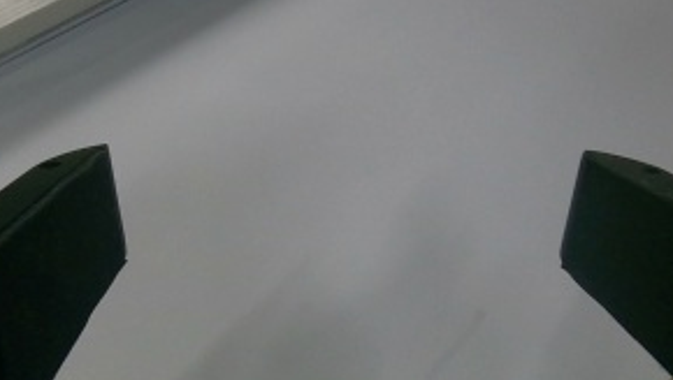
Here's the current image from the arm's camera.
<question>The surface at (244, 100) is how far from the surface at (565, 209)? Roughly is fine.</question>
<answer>roughly 12 centimetres</answer>
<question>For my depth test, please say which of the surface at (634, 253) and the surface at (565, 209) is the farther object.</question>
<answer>The more distant is the surface at (565, 209).</answer>
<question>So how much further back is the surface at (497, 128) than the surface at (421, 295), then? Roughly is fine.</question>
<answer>Just about 4 centimetres.</answer>
